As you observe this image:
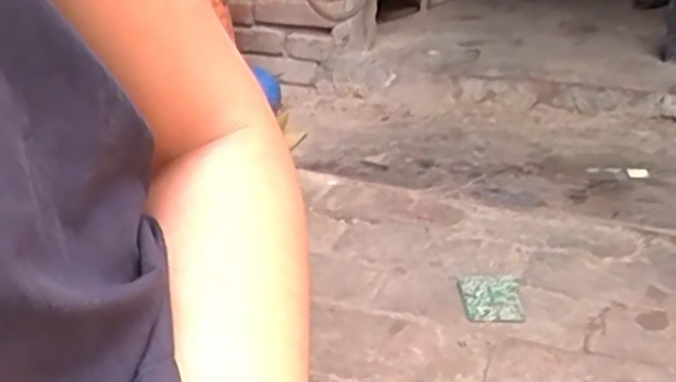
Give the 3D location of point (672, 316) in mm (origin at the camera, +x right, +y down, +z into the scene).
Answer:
(364, 136, 747)

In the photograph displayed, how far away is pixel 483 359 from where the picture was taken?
707 millimetres

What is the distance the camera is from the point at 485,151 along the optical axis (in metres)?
1.23

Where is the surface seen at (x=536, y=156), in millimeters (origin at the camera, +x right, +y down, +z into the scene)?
(349, -60, 1206)

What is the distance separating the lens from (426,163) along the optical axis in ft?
4.04

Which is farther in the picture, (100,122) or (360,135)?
(360,135)

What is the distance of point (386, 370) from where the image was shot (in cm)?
69.2

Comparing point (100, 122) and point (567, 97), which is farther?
point (567, 97)

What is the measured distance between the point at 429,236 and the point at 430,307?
0.21 meters

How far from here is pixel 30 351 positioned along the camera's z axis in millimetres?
188

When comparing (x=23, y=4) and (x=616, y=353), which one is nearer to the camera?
(x=23, y=4)

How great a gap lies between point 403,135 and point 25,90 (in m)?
1.19

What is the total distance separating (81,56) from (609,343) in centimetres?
64.8

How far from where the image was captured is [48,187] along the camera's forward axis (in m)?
0.21

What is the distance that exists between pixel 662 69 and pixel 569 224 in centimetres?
55.4

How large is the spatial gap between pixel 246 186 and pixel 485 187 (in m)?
0.87

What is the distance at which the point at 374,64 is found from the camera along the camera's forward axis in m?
1.56

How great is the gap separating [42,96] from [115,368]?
0.284 feet

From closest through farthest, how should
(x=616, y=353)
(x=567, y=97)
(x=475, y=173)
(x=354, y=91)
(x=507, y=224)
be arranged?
(x=616, y=353) → (x=507, y=224) → (x=475, y=173) → (x=567, y=97) → (x=354, y=91)

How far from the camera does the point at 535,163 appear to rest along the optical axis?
3.867 feet

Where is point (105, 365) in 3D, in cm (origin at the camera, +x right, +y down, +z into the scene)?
(-7.2, 5.4, 21.3)

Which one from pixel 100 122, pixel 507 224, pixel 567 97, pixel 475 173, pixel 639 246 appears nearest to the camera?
pixel 100 122

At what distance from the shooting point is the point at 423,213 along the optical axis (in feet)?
3.43
